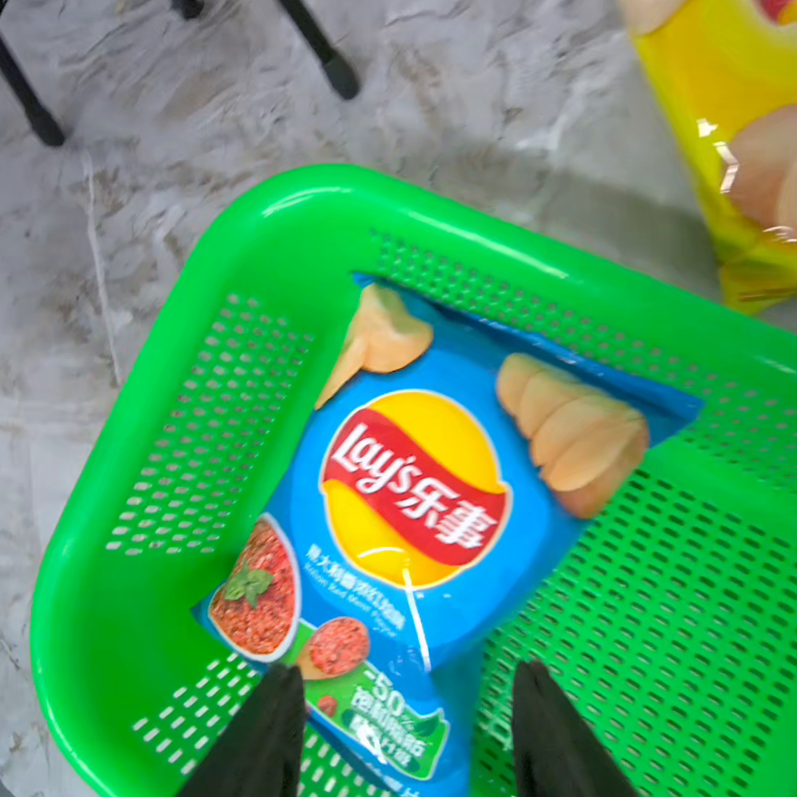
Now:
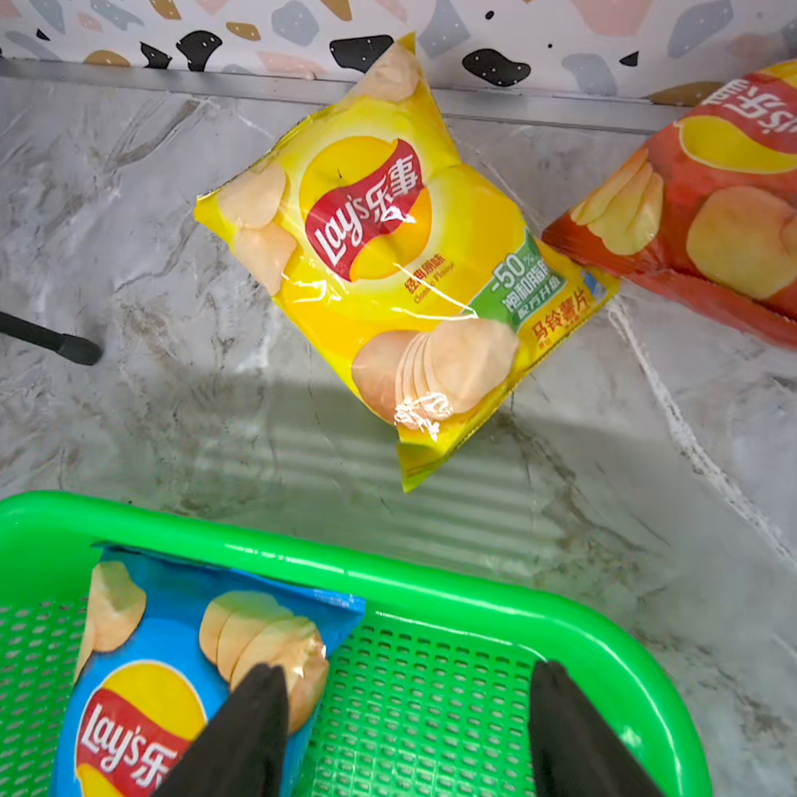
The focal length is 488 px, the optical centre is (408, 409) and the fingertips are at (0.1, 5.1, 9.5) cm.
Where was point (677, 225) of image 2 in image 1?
out of view
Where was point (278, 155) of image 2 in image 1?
out of view
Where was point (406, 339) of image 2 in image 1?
out of view
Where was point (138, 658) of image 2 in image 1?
[419, 387]
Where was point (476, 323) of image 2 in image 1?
out of view
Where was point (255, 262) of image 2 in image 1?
out of view
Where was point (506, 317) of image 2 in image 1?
out of view
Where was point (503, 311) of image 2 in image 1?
out of view
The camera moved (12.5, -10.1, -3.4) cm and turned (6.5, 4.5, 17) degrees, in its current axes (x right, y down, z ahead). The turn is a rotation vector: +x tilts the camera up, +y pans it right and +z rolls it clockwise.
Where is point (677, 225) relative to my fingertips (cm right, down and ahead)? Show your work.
Same point in image 1: out of view, so can't triangulate
Depth ≈ 22.9 cm
Right of the camera ≈ 12.6 cm
Down from the camera ≈ -8.0 cm
From the fingertips = (right, down, depth) - fingertips = (12.6, -8.0, 22.9) - (0.1, 5.1, 9.5) = (12.5, -13.1, 13.4) cm
Between the fingers? no
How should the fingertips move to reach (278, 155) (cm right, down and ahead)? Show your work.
Same point in image 1: out of view, so can't triangulate
Depth ≈ 27.5 cm
Right of the camera ≈ -7.3 cm
Down from the camera ≈ -13.4 cm
From the fingertips = (right, down, depth) - fingertips = (-7.3, -13.4, 27.5) - (0.1, 5.1, 9.5) = (-7.4, -18.5, 18.0) cm
Between the fingers? no
